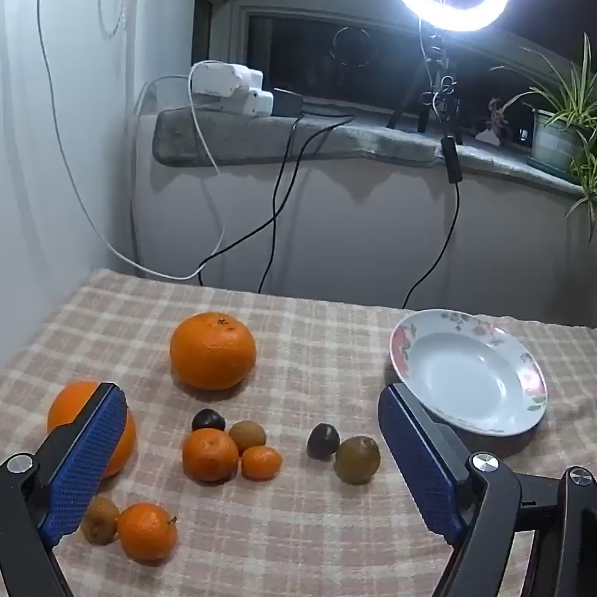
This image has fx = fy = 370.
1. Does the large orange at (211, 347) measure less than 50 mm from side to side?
Nope.
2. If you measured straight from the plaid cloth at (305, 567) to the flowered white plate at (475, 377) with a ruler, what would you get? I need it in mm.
262 mm.
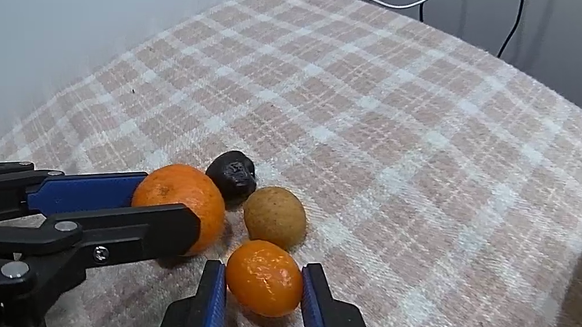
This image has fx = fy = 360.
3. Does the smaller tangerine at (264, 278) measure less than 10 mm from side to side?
Nope.
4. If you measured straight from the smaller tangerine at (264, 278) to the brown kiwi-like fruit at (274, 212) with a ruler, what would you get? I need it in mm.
37 mm.
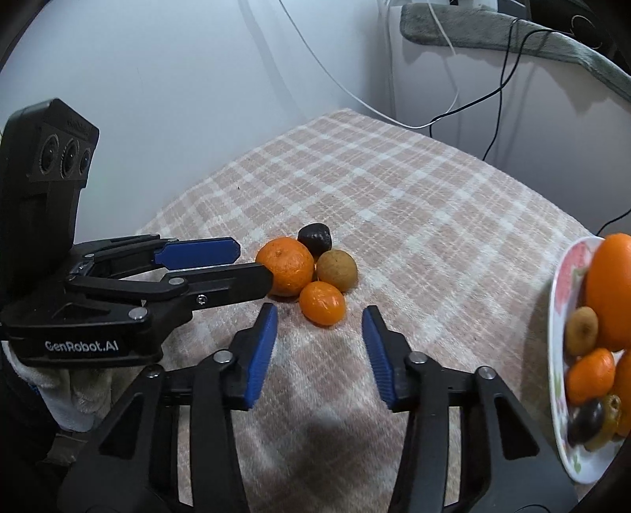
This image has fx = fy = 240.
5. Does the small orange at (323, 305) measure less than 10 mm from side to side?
Nope.
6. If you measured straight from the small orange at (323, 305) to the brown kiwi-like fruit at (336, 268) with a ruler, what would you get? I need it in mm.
25 mm.
